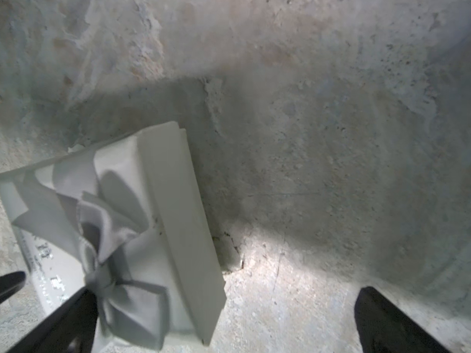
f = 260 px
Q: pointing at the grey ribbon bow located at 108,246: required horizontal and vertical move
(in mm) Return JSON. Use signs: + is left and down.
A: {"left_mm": 38, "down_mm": -25}
